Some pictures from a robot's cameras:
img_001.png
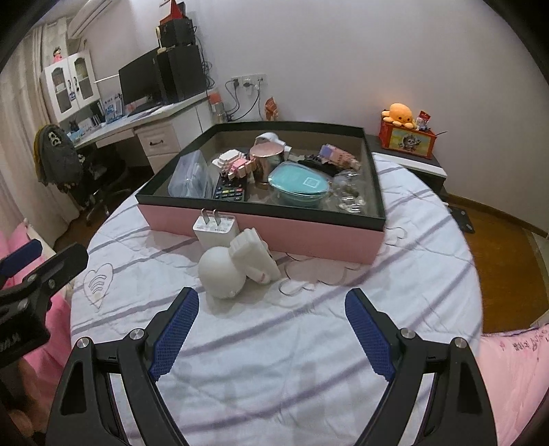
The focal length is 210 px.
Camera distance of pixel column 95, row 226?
Approx. 1449 mm
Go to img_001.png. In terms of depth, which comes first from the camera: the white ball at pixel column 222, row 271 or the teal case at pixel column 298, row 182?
The white ball
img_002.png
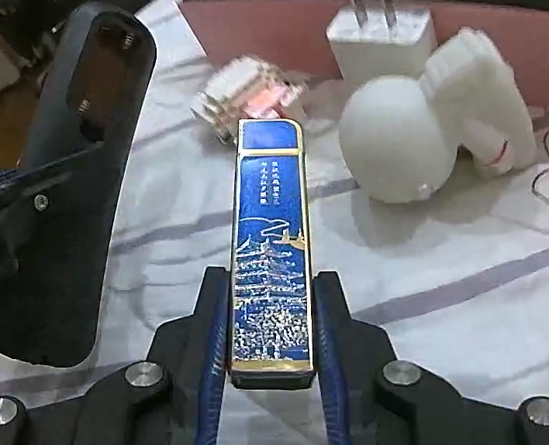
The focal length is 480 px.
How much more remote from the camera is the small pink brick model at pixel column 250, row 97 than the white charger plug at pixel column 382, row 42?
Approx. 44 mm
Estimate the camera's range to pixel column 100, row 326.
Approx. 187 mm
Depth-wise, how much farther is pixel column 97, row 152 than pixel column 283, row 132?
Approx. 28 mm
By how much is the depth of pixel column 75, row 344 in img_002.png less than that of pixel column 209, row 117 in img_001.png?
1056 mm
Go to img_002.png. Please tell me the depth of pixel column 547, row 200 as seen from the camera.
Approx. 149 mm
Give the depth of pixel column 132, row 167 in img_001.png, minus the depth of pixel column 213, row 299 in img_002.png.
1900 mm
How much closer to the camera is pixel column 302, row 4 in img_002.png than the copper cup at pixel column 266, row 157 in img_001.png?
53 mm
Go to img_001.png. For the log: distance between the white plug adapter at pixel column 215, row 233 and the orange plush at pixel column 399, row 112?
Approx. 1184 mm
